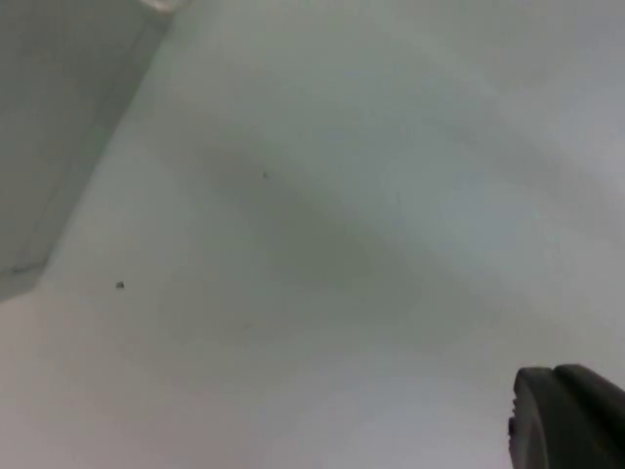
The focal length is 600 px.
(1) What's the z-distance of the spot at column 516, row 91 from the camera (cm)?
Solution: 22.2cm.
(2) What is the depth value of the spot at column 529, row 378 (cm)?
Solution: 11.2cm.
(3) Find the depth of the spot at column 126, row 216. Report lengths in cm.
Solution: 25.9cm.
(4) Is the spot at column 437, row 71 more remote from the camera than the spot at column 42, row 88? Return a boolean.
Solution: True
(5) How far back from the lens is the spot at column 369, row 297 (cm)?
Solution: 24.4cm.
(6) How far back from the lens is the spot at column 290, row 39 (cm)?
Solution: 23.4cm.
